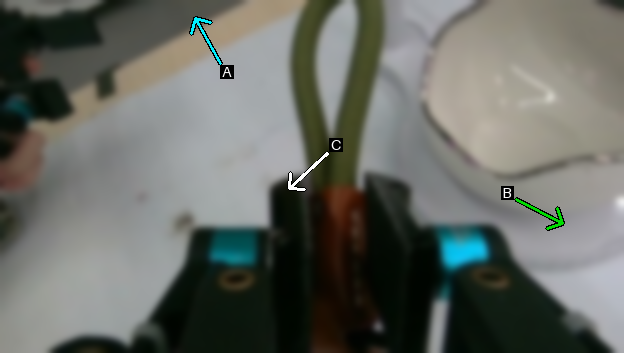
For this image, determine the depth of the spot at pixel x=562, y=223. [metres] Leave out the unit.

0.259

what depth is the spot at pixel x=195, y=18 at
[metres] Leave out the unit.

1.610

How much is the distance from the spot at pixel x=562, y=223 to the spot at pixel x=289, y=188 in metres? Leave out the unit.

0.225

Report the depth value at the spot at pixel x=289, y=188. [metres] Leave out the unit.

0.097

